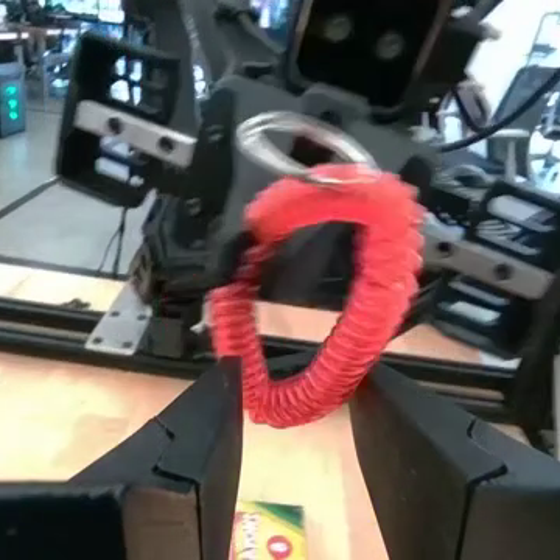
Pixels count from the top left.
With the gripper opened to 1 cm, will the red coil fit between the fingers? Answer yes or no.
No
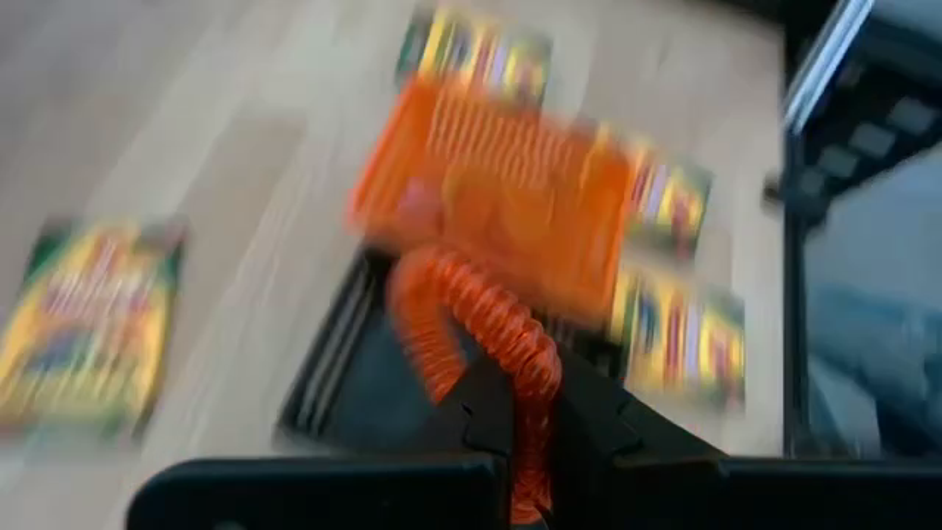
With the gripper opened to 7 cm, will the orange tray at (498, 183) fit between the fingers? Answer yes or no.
No
